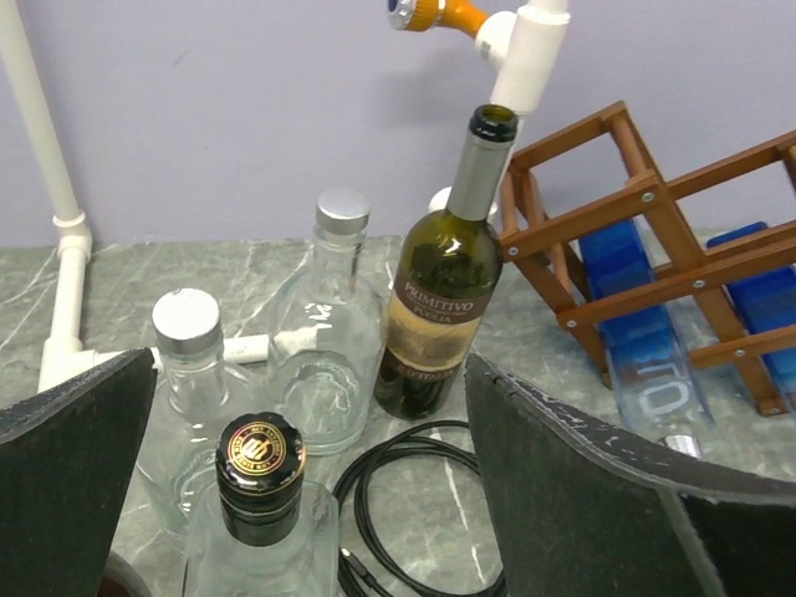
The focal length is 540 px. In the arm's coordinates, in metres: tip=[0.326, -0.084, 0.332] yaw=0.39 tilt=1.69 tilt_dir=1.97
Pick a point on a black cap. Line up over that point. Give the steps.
Black cap: at (260, 454)
Going straight down, the gripper lands at: (301, 440)
Gap right in the picture ≈ -0.013 m
Gap up in the picture ≈ -0.005 m
Picture right, in the arm's axes = (cos(yaw), sin(yaw)) = (cos(0.39), sin(0.39)) = (0.925, 0.380)
Picture up, in the arm's axes = (-sin(yaw), cos(yaw)) = (-0.380, 0.925)
Move = gap right × picture right + gap up × picture up = -0.013 × (0.925, 0.380) + (-0.005) × (-0.380, 0.925) = (-0.010, -0.010) m
New position = tip + move = (0.326, -0.084) + (-0.010, -0.010) = (0.316, -0.094) m
Distance to move = √((-0.010)² + (-0.010)²) = 0.014 m
Lined up before the move (within 0.02 m)? 0.014 < 0.02, so yes
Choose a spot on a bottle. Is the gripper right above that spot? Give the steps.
Bottle: at (447, 276)
Going straight down, the gripper lands at: (301, 440)
Gap right in the picture ≈ 0.097 m
Gap up in the picture ≈ 0.185 m
Picture right, in the arm's axes = (cos(yaw), sin(yaw)) = (cos(0.39), sin(0.39)) = (0.925, 0.380)
Picture up, in the arm's axes = (-sin(yaw), cos(yaw)) = (-0.380, 0.925)
Move = gap right × picture right + gap up × picture up = 0.097 × (0.925, 0.380) + 0.185 × (-0.380, 0.925) = (0.019, 0.208) m
New position = tip + move = (0.326, -0.084) + (0.019, 0.208) = (0.345, 0.124) m
Distance to move = √(0.019² + 0.208²) = 0.209 m
Lined up (within 0.02 m)? 0.209 ≥ 0.02, so no
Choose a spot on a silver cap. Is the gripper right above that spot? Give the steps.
Silver cap: at (187, 320)
Going straight down, the gripper lands at: (301, 440)
Gap right in the picture ≈ -0.057 m
Gap up in the picture ≈ 0.084 m
Picture right, in the arm's axes = (cos(yaw), sin(yaw)) = (cos(0.39), sin(0.39)) = (0.925, 0.380)
Picture up, in the arm's axes = (-sin(yaw), cos(yaw)) = (-0.380, 0.925)
Move = gap right × picture right + gap up × picture up = -0.057 × (0.925, 0.380) + 0.084 × (-0.380, 0.925) = (-0.085, 0.056) m
New position = tip + move = (0.326, -0.084) + (-0.085, 0.056) = (0.241, -0.028) m
Distance to move = √((-0.085)² + 0.056²) = 0.102 m
Lined up (within 0.02 m)? 0.102 ≥ 0.02, so no
